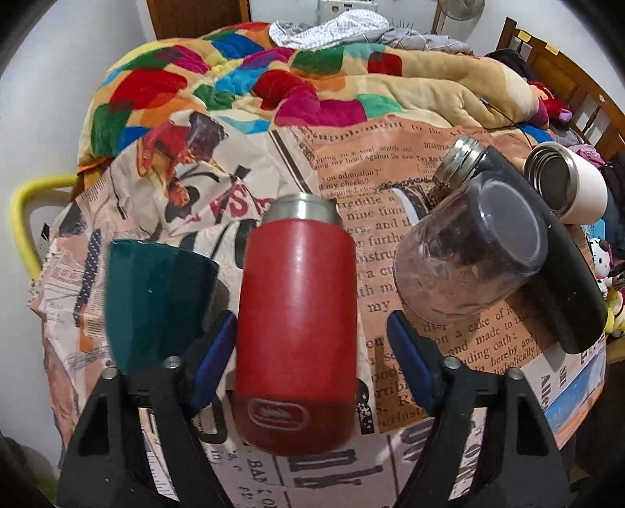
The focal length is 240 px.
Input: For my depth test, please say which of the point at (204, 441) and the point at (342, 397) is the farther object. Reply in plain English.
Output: Depth comparison of the point at (204, 441) and the point at (342, 397): the farther is the point at (204, 441).
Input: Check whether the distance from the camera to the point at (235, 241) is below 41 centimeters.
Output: yes
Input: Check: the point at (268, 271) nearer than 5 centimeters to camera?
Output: no
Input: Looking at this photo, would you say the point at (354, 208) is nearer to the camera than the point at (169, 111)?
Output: yes
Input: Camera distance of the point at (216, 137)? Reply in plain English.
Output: The estimated depth of the point at (216, 137) from the camera is 26.6 centimeters.
